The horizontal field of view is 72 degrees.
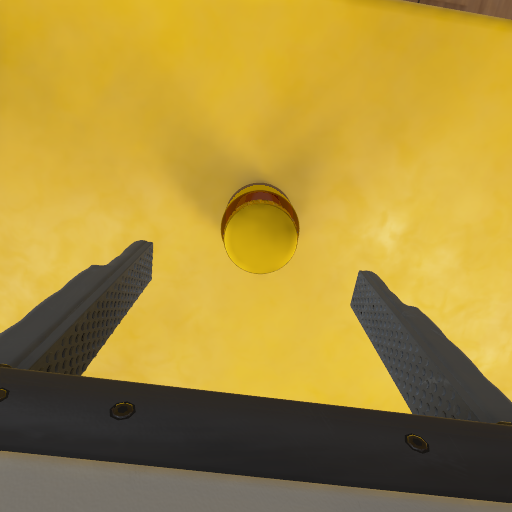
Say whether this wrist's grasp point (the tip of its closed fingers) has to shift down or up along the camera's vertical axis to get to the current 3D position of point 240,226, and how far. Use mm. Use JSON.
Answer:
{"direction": "up", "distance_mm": 34}

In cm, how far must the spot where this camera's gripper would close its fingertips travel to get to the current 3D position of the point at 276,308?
18.8

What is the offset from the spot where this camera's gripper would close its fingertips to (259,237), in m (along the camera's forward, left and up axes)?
(0.061, -0.003, 0.025)

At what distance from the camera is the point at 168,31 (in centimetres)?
30.3

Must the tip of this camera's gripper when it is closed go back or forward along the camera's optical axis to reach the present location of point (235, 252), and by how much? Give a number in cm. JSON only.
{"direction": "forward", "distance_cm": 6.5}

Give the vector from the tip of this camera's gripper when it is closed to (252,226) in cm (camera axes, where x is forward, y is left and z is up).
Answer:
(5.8, 0.2, 3.4)

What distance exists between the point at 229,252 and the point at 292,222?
54 mm

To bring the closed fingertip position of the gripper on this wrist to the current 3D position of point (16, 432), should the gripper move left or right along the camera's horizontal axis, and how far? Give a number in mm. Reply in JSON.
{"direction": "left", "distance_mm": 40}

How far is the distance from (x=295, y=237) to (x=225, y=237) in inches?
2.13

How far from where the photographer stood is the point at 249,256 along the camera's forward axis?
274 millimetres

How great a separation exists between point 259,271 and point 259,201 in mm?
55

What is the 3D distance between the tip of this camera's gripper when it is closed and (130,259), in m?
0.072

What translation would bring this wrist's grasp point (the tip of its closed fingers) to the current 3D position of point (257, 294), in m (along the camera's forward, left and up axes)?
(0.175, -0.002, -0.031)

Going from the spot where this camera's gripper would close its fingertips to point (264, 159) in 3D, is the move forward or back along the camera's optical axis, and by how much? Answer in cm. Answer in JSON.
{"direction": "forward", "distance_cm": 12.9}

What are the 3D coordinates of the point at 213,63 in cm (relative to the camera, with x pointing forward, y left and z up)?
(31.1, 3.8, 17.2)

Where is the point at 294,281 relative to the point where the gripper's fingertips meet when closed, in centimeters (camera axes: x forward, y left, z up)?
(17.0, -4.2, -1.6)

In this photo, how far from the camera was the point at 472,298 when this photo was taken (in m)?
0.385

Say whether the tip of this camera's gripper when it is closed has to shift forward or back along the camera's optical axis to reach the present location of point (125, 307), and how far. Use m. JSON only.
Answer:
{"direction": "back", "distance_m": 0.045}

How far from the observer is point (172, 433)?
0.209 ft

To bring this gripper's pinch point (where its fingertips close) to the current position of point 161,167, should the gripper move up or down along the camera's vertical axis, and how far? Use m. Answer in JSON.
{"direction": "up", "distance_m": 0.097}
